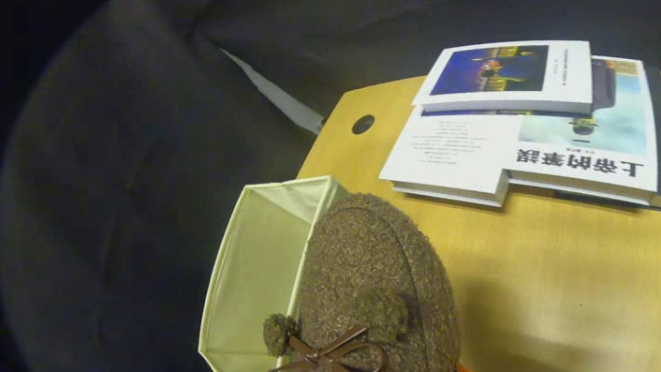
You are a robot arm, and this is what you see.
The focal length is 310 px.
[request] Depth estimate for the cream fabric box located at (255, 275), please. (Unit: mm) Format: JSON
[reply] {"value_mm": 443}
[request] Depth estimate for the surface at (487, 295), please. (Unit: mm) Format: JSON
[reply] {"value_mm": 294}
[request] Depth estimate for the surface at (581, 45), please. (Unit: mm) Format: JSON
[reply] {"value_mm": 283}
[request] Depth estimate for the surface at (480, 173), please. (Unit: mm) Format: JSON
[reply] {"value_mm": 313}
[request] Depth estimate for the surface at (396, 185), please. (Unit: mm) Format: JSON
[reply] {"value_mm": 417}
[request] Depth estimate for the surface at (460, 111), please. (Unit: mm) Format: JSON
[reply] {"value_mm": 387}
